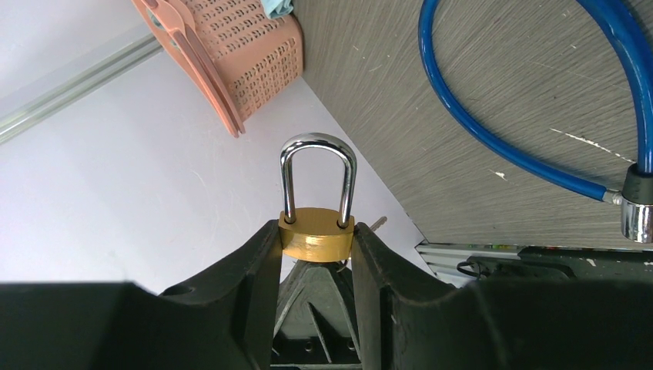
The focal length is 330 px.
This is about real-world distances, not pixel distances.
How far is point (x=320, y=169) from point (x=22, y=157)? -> 620 mm
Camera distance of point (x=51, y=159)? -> 688 mm
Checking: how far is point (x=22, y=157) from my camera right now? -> 681 mm
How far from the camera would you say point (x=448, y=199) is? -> 494 mm
